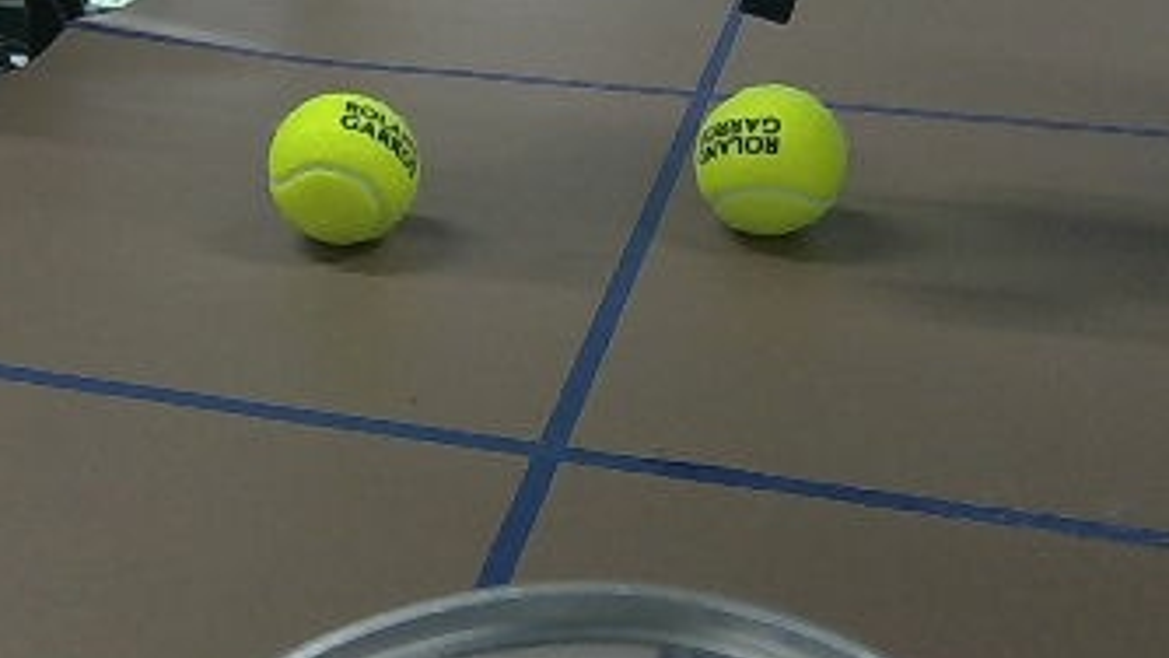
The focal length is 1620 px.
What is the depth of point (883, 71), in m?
0.964
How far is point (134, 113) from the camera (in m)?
0.897
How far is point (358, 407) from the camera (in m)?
0.608
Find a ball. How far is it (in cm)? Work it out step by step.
Location: (771, 145)
Edge pixels: (725, 99), (816, 219)
Size in the image = √((816 - 725)² + (219 - 99)²) = 151 px
Real size ≈ 6.8 cm
Depth = focal length × real size / size in the image = 1620 × 6.8 / 151 = 73.0 cm
